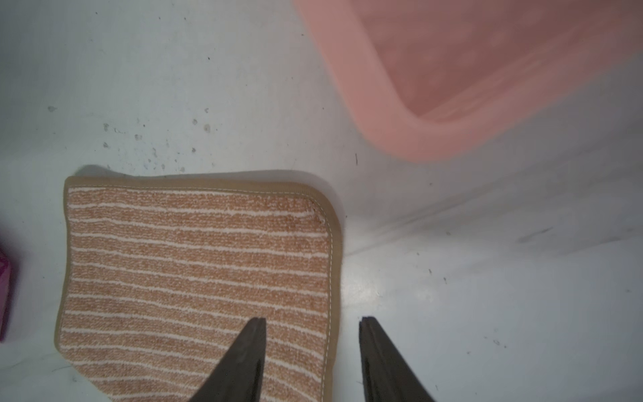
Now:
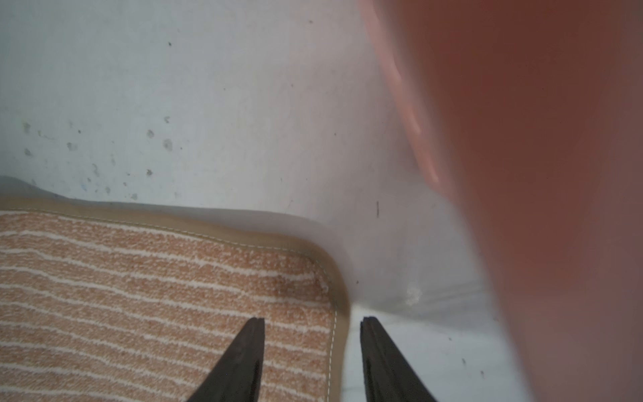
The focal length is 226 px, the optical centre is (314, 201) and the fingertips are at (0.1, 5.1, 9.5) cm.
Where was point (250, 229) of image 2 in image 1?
[267, 180]
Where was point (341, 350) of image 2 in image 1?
[338, 270]
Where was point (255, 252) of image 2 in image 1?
[271, 197]
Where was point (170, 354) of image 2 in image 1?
[208, 291]
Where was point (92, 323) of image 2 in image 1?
[148, 273]
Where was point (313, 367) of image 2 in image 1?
[317, 287]
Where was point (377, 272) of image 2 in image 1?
[361, 207]
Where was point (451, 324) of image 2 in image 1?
[418, 241]
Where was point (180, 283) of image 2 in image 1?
[216, 231]
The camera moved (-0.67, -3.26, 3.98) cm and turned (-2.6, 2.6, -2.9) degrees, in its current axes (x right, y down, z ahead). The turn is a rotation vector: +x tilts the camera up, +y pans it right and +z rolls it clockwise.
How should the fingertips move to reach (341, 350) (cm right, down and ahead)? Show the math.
Match in image 1: (338, 270)
Lens distortion: small
Corrected for the turn = (338, 270) rotated by (2.6, -2.6, 2.9) degrees = (324, 260)
Disparity in y = 260 - 350 = -90 px
Pixels from centre = 260 - 201 = 59 px
Depth = (focal length × move down - pixels from centre × move ahead) / disparity = (226 × (-3.26) - 59 × 3.98) / (-90) = (-736.76 - 234.82) / (-90) = -971.58 / (-90) = 10.8 cm
Right of the camera ≈ 1.3 cm
Down from the camera ≈ 6.7 cm
Offset = (right, down, depth) - fingertips = (1.3, 6.7, 10.8) - (0.1, 5.1, 9.5) = (1.2, 1.6, 1.3) cm
Between the fingers? no
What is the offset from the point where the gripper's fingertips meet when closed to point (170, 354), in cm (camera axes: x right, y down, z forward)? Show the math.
Match in image 1: (208, 291)
Lens distortion: small
Corrected for the turn = (208, 291) rotated by (2.6, -2.6, 2.9) degrees = (193, 276)
Disparity in y = 276 - 354 = -78 px
Pixels from centre = 276 - 201 = 75 px
Depth = (focal length × move down - pixels from centre × move ahead) / disparity = (226 × (-3.26) - 75 × 3.98) / (-78) = (-736.76 - 298.5) / (-78) = -1035.26 / (-78) = 13.3 cm
Right of the camera ≈ -8.5 cm
Down from the camera ≈ 8.4 cm
Offset = (right, down, depth) - fingertips = (-8.5, 8.4, 13.3) - (0.1, 5.1, 9.5) = (-8.6, 3.3, 3.8) cm
Between the fingers? no
